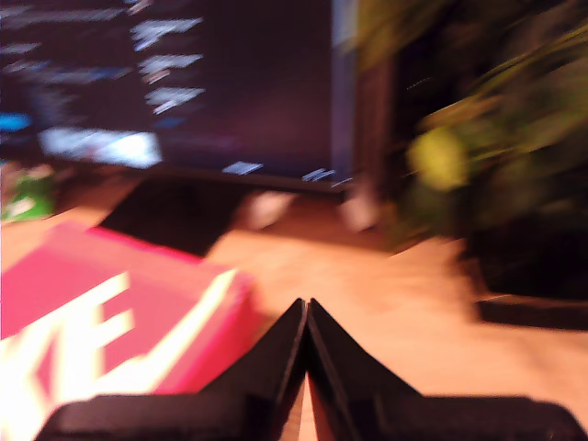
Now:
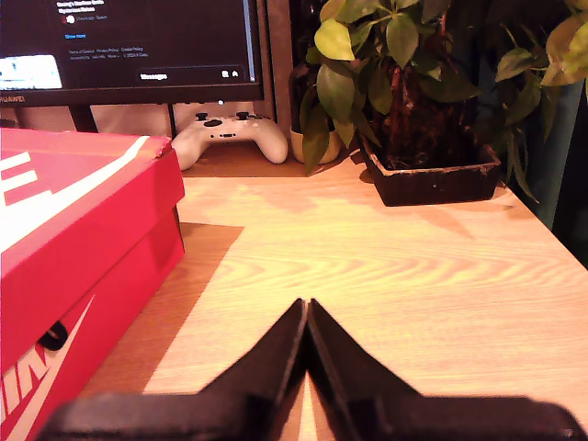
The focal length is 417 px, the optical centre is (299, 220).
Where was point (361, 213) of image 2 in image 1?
[446, 327]
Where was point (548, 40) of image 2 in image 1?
out of view
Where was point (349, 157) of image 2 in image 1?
[442, 231]
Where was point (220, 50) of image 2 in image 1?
[310, 154]
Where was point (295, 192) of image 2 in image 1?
[377, 279]
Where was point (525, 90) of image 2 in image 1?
out of view
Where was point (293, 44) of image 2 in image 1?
[394, 117]
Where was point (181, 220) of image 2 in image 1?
[260, 301]
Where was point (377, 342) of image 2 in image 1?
out of view
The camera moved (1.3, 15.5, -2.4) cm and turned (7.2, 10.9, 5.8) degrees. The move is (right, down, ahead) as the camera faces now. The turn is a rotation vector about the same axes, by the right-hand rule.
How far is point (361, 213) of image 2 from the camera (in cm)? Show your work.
Match in image 1: (446, 327)
Lens distortion: small
Corrected for the turn = (446, 327) rotated by (-7.2, -10.9, -5.8) degrees = (378, 367)
Disparity in y = 367 - 213 = 154 px
Pixels from centre = 367 - 220 = 147 px
Depth = (focal length · move down - pixels from centre · move ahead) / disparity = (417 · 15.5 - 147 · (-2.4)) / 154 = (6463.5 - (-352.8)) / 154 = 6816.3 / 154 = 44.3 cm
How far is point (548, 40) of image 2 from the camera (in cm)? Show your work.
Match in image 1: out of view, so can't triangulate
Depth ≈ 34.5 cm
